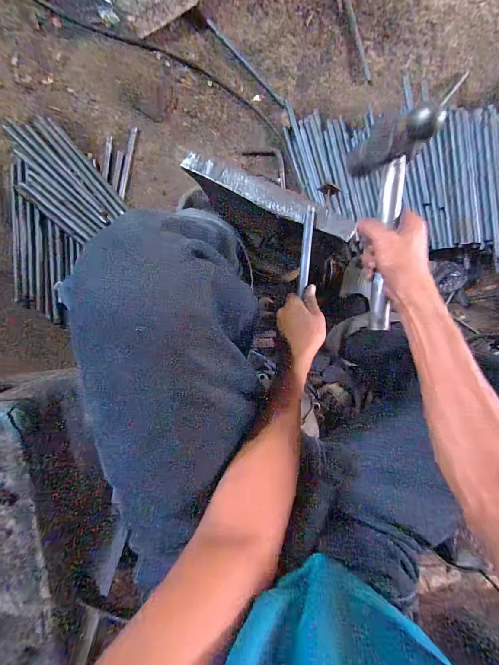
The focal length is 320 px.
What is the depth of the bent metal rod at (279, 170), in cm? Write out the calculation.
Edges: (248, 149), (285, 187)
True size parallel to the image plane ~ 15.0 cm
Size in the image = sqrt((285 - 248)**2 + (187 - 149)**2) = 53 px
Depth = focal length * true size / size in the image = 320 * 15.0 / 53 = 90.6 cm
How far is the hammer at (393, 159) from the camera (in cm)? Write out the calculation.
Edges: (430, 104), (369, 326)
True size parallel to the image plane ~ 28.4 cm
Size in the image = sqrt((430 - 369)**2 + (326 - 104)**2) = 230 px
Depth = focal length * true size / size in the image = 320 * 28.4 / 230 = 39.5 cm
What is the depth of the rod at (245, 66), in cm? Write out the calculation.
Edges: (206, 20), (286, 108)
True size parallel to the image plane ~ 33.3 cm
Size in the image = sqrt((286 - 206)**2 + (108 - 20)**2) = 119 px
Depth = focal length * true size / size in the image = 320 * 33.3 / 119 = 89.5 cm
